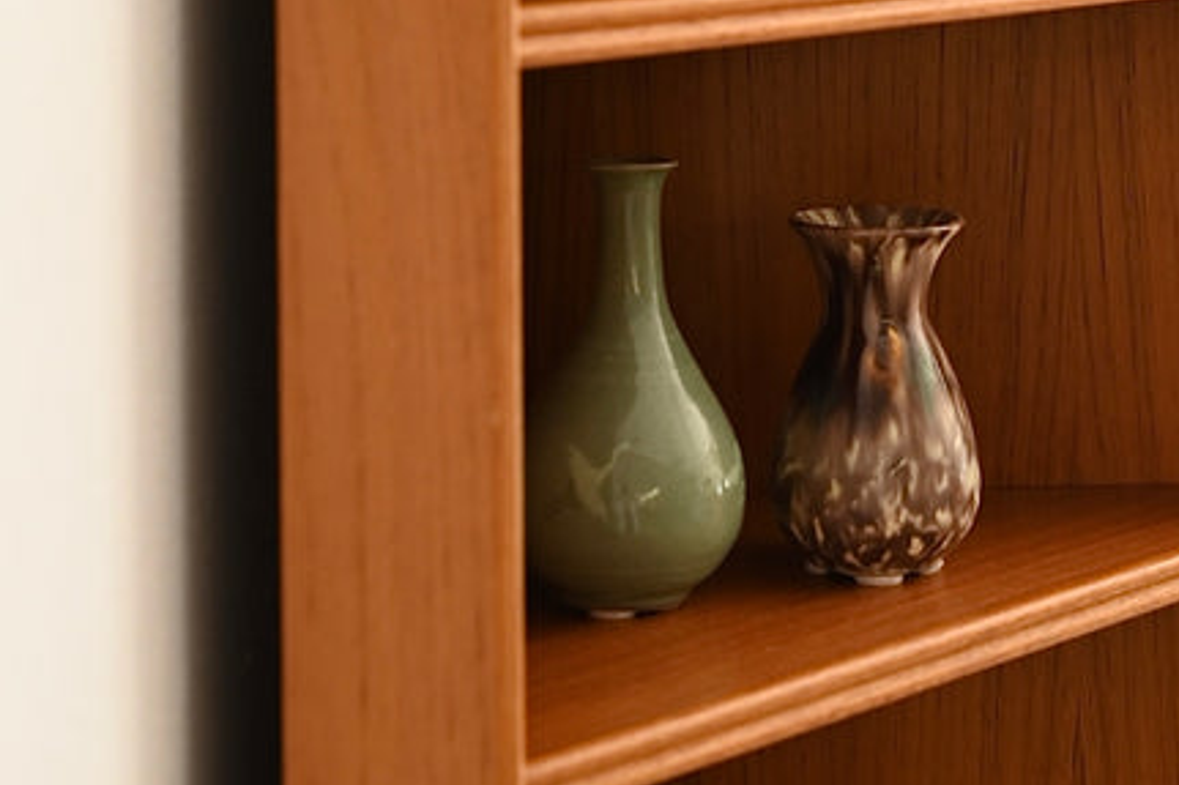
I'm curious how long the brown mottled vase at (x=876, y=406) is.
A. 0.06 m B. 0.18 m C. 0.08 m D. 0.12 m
B.

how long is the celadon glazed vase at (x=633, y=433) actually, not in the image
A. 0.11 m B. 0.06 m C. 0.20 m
C.

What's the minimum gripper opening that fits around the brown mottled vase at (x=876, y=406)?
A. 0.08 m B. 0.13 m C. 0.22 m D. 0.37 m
A.

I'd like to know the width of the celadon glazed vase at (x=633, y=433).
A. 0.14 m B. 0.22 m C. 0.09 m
C.

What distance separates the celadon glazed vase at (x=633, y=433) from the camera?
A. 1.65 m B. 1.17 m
A.

